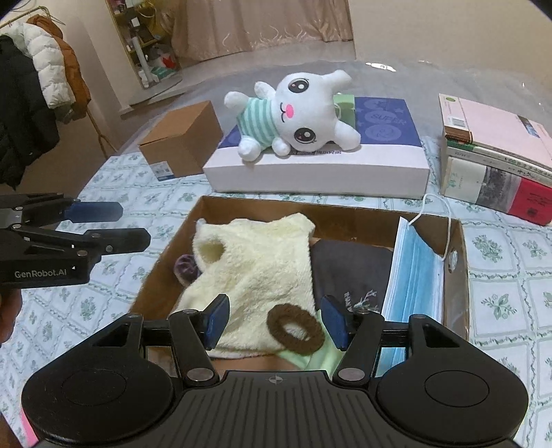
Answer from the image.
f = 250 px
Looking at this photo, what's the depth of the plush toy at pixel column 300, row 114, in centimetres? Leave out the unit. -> 31.8
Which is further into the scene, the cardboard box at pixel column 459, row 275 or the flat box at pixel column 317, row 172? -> flat box
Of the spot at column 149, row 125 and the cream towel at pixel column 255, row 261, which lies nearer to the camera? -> cream towel at pixel column 255, row 261
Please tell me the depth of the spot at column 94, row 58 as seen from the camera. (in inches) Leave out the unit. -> 39.0
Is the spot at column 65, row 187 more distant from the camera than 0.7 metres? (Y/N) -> Y
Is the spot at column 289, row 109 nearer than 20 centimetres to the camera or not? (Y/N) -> N
